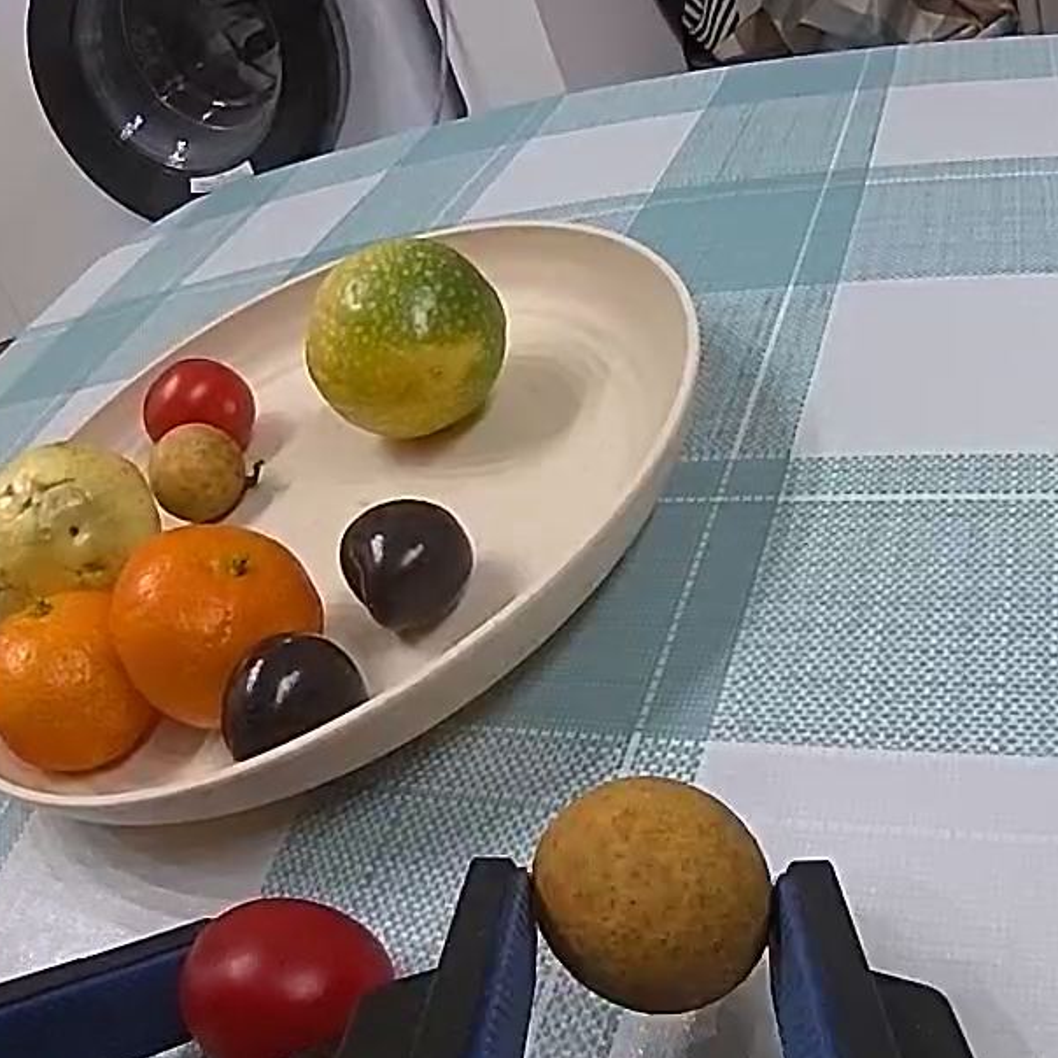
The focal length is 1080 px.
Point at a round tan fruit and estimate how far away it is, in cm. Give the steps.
Pixel: (650, 892)
Edge pixels: (599, 786), (708, 1005)
Size in pixels = sqrt((708 - 599)**2 + (1005 - 786)**2) = 245 px
Real size ~ 2.7 cm
Depth = focal length * real size / size in pixels = 1080 * 2.7 / 245 = 11.9 cm
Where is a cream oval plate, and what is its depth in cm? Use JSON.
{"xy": [615, 510], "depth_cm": 17.6}
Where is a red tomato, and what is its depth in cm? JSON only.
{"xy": [281, 980], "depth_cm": 13.3}
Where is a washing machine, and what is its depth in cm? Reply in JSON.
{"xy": [176, 18], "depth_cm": 125.4}
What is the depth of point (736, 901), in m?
0.113
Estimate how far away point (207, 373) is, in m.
0.267
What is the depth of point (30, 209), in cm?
148.1
